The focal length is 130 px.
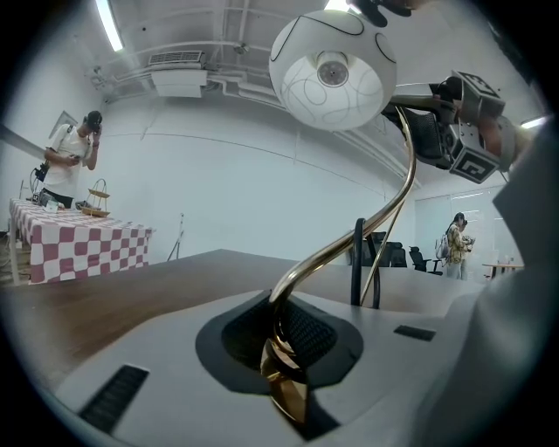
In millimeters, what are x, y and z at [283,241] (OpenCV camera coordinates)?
(66, 274, 1894)

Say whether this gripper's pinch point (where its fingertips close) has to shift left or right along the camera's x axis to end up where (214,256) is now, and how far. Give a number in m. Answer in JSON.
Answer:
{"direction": "left", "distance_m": 0.268}

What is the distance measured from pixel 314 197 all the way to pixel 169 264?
203.4 centimetres

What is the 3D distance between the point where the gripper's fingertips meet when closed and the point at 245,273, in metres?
0.286

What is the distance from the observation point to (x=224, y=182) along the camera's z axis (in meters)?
1.702

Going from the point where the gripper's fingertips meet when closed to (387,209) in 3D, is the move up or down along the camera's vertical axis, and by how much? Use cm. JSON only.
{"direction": "up", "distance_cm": 6.6}

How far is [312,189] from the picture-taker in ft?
6.765

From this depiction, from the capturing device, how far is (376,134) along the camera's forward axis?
2277mm

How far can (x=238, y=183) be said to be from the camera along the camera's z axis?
1.750 m

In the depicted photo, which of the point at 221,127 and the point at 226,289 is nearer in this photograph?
the point at 226,289

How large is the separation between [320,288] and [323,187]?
6.803ft

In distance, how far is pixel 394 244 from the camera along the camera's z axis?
2371mm

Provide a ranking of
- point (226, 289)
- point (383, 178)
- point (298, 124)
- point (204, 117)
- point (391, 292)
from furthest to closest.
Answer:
point (383, 178)
point (298, 124)
point (204, 117)
point (391, 292)
point (226, 289)

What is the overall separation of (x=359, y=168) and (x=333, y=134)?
88.3 cm

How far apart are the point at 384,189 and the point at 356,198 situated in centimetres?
114.4

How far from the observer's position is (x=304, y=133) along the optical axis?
2091 mm

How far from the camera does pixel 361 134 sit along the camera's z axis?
1.767 meters

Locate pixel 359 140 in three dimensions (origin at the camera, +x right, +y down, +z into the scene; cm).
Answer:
(142.3, -144.6, 189.7)

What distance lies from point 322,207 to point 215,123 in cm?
221.6

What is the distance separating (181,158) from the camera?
60.26 inches

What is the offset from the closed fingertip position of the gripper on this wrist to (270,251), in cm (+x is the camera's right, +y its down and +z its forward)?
(-12.9, 36.4, 172.6)

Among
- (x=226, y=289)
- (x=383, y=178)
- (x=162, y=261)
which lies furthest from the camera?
(x=383, y=178)

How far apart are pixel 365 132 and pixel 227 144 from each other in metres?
2.880

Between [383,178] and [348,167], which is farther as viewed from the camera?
[383,178]

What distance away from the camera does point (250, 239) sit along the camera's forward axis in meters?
1.766

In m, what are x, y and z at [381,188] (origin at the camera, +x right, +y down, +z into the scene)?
(2.424, -0.817, 2.612)
